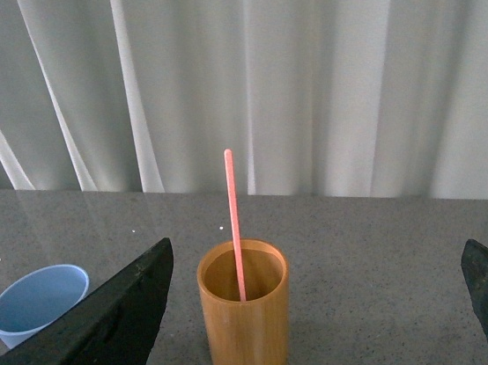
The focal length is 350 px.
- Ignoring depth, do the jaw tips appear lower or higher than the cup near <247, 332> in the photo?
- higher
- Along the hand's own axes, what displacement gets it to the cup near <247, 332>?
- 3.7 centimeters to the left, 19.7 centimeters down, 11.1 centimeters forward
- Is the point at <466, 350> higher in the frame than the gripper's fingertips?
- no
